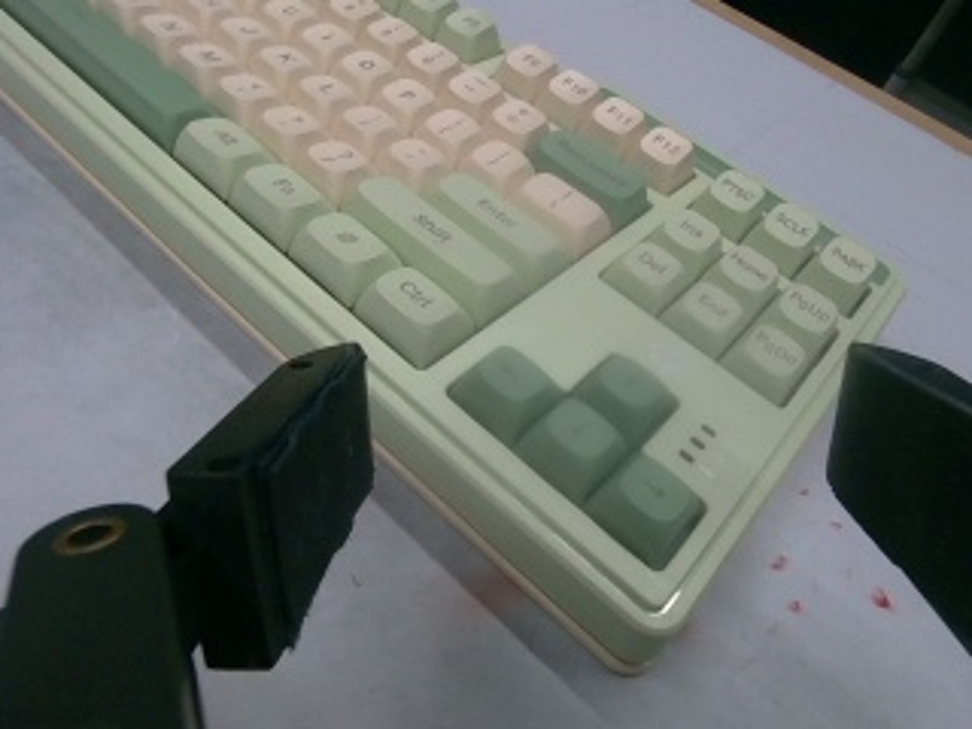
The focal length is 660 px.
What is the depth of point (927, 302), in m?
0.26
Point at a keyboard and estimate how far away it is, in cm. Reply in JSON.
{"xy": [426, 201], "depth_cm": 17.6}
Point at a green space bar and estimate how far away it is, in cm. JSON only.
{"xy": [116, 68], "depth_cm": 17.7}
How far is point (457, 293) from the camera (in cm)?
15.6
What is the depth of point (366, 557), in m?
0.14
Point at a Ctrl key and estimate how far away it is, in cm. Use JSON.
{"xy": [408, 311], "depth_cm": 14.5}
